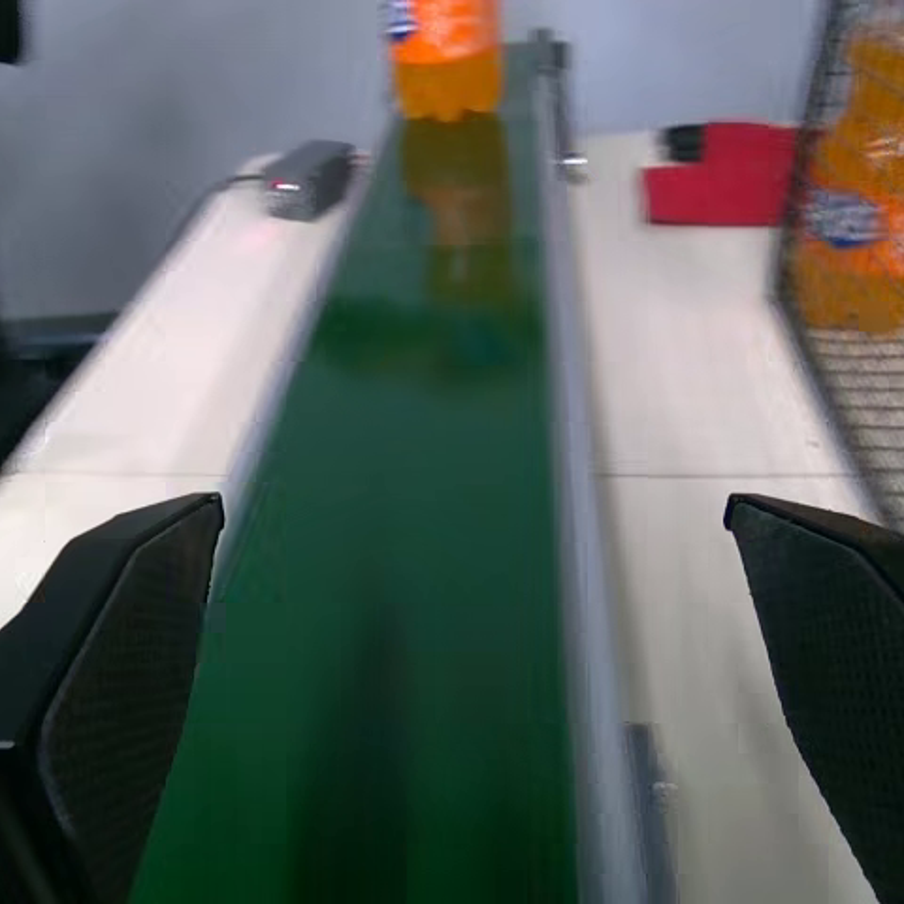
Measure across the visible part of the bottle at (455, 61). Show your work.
Physical span ≈ 6.4 cm
Edges: (392, 61), (501, 61)
Span in pixels = 501 − 392 = 109 px
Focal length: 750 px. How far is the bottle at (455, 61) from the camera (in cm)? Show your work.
Distance = focal length × physical span ÷ span in pixels = 750 × 6.4 ÷ 109 = 44.0 cm
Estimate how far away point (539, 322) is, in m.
0.25
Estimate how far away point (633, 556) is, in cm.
25.8
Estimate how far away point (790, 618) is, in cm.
8.7
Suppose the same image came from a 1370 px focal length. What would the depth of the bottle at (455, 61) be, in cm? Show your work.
Distance = focal length × physical span ÷ span in pixels = 1370 × 6.4 ÷ 109 = 80.4 cm
